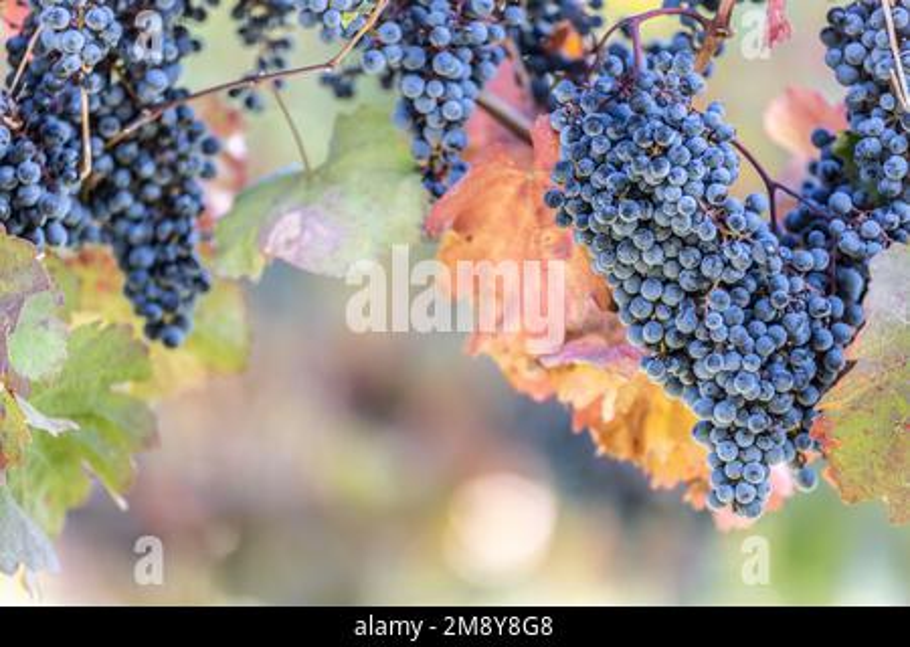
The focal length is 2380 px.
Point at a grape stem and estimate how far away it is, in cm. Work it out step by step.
Position in the image: (638, 31)
Opposite edges: (593, 51), (694, 11)
Size in pixels = sqrt((694 - 593)**2 + (51 - 11)**2) = 109 px
Actual size ~ 4.7 cm
Distance = focal length * actual size / size in pixels = 2380 * 4.7 / 109 = 102.6 cm
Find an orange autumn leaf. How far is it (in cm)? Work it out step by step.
Position in the image: (585, 314)
Opposite edges: (472, 168), (670, 484)
Size in pixels = sqrt((670 - 472)**2 + (484 - 168)**2) = 373 px
Actual size ~ 17.4 cm
Distance = focal length * actual size / size in pixels = 2380 * 17.4 / 373 = 111.0 cm
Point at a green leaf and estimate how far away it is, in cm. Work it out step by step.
Position in the image: (328, 205)
Opposite edges: (215, 263), (413, 162)
Size in pixels = sqrt((413 - 215)**2 + (263 - 162)**2) = 222 px
Actual size ~ 10.6 cm
Distance = focal length * actual size / size in pixels = 2380 * 10.6 / 222 = 113.6 cm
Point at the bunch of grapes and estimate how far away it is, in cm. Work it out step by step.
Position in the image: (696, 267)
Opposite edges: (603, 65), (805, 486)
Size in pixels = sqrt((805 - 603)**2 + (486 - 65)**2) = 467 px
Actual size ~ 19.4 cm
Distance = focal length * actual size / size in pixels = 2380 * 19.4 / 467 = 98.9 cm
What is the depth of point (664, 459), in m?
1.130
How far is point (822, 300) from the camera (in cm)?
99.3
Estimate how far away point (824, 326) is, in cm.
99.9
